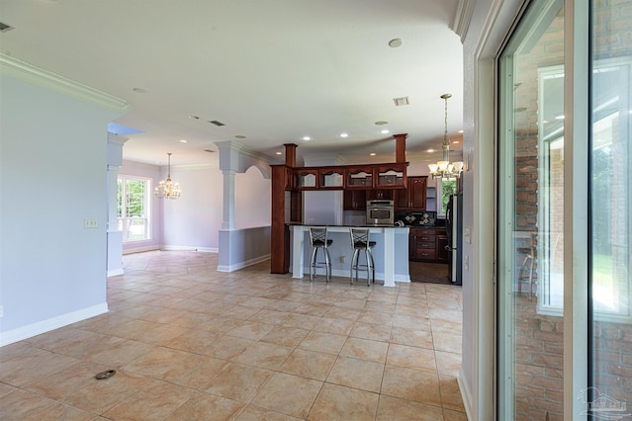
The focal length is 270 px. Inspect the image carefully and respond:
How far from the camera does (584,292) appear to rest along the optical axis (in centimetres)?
75

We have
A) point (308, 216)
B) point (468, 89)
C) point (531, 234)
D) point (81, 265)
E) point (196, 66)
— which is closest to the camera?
point (531, 234)

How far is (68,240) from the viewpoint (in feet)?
10.4

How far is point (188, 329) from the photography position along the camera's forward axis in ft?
9.83

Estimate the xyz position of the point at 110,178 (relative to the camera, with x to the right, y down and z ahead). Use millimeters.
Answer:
(-4203, -657, 5553)

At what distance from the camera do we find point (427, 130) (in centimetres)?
489

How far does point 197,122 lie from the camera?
4.44 meters

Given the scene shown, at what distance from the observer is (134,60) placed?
8.52 ft

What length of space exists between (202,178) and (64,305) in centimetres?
614

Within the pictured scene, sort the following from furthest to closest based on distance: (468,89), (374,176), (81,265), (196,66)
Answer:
1. (374,176)
2. (81,265)
3. (196,66)
4. (468,89)

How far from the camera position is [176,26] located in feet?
6.88

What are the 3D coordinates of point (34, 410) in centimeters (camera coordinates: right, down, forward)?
(-185, 131, 179)

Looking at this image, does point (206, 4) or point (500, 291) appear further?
point (206, 4)

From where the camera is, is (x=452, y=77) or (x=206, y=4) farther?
(x=452, y=77)

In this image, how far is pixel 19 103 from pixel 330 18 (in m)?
3.21

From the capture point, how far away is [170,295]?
4.20m

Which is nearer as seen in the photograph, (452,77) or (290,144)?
(452,77)

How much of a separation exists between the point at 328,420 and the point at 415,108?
3.68 m

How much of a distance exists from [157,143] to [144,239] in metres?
4.15

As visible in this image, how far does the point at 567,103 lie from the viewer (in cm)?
80

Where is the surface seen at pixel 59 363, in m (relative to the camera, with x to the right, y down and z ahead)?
(-2.19, 1.31, 2.33)

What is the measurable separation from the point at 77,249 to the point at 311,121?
11.6 feet

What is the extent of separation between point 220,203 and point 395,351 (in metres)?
7.29
